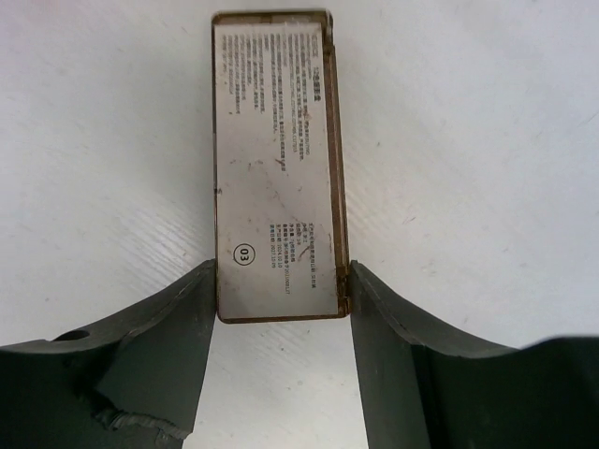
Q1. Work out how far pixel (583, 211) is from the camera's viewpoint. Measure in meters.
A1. approx. 0.222 meters

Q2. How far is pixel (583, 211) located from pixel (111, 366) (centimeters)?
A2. approx. 26.3 centimeters

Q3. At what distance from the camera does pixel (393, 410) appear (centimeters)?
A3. approx. 8.0 centimeters

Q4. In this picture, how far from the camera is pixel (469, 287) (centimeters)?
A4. approx. 22.0 centimeters

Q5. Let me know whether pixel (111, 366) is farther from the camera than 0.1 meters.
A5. no

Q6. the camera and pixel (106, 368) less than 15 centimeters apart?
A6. yes

